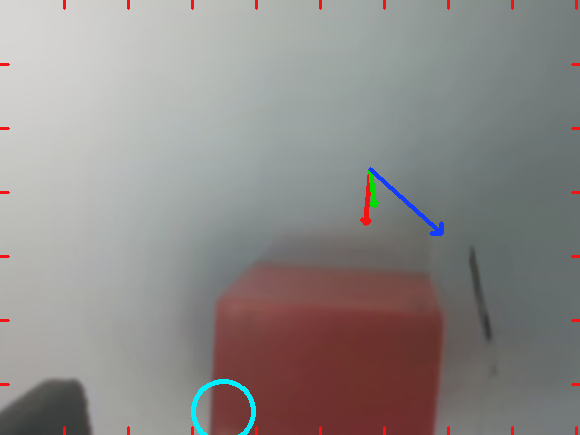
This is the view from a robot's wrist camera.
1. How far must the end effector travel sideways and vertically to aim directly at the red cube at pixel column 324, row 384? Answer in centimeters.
left 0.7; up 0.0
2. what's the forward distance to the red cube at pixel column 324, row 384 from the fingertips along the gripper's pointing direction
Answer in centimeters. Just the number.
0.5
